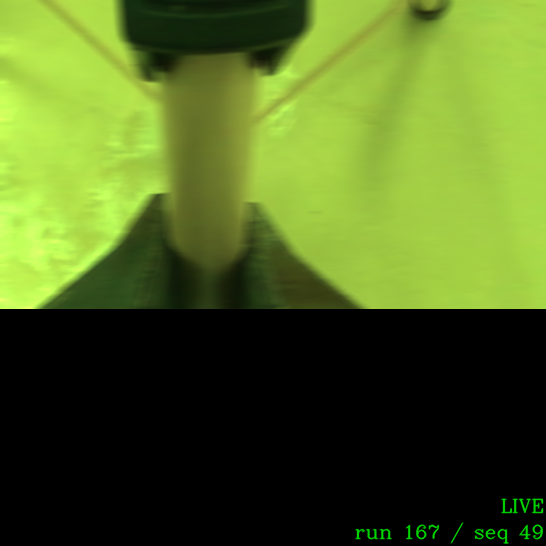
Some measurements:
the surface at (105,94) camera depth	35.3 centimeters
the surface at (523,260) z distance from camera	35.1 centimeters
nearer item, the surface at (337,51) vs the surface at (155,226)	the surface at (155,226)
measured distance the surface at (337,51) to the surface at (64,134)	16.1 centimeters
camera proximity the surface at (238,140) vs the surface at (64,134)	the surface at (238,140)
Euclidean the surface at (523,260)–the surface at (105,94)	24.5 centimeters
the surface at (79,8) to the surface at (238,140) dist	30.3 centimeters
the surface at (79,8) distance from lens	36.2 centimeters
